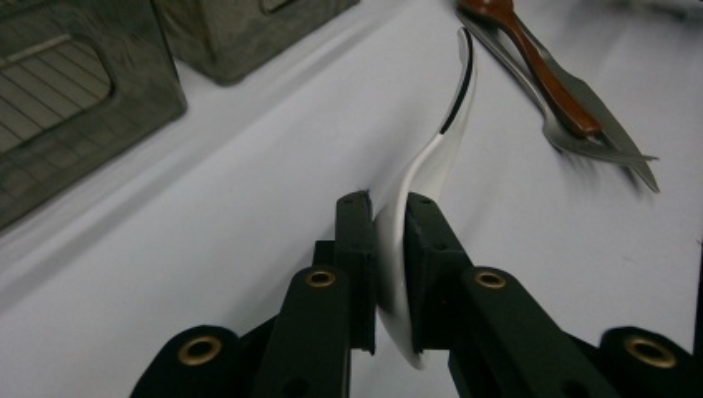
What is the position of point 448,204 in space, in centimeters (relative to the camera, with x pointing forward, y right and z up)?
(18.5, 5.0, -0.3)

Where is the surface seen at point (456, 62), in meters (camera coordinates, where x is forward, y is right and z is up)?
(0.253, 0.074, 0.096)

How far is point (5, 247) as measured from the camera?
0.15 metres

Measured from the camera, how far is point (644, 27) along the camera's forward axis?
0.31 meters

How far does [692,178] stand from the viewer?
0.21 m

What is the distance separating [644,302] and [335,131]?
0.17m

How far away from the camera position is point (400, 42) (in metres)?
0.26

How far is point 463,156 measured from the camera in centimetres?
20.4

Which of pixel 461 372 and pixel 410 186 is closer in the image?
pixel 461 372

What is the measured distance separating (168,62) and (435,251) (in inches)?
6.50

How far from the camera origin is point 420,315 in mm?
80

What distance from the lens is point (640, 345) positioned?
0.06m

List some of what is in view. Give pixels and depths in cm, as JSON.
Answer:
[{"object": "white spoon", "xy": [430, 166], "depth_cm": 12.5}]

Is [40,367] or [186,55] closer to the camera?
[40,367]

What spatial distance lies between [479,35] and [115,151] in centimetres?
25.2

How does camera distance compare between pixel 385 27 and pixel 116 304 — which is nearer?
pixel 116 304

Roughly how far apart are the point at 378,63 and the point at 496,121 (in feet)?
0.28

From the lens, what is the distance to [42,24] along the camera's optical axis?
124mm
